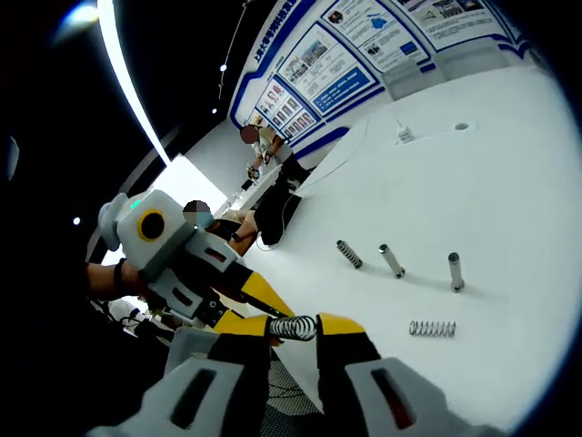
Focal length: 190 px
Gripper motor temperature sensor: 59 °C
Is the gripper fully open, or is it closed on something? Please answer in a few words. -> Closed on a spring
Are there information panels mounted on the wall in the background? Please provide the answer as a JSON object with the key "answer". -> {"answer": "yes"}
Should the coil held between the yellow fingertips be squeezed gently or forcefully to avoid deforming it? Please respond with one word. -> Gently
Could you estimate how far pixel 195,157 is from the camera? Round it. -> 13 ft
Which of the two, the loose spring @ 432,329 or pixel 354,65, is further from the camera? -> pixel 354,65
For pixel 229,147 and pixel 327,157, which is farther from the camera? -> pixel 229,147
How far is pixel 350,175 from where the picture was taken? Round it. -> 2 ft
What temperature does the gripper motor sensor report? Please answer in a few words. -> 59 °C
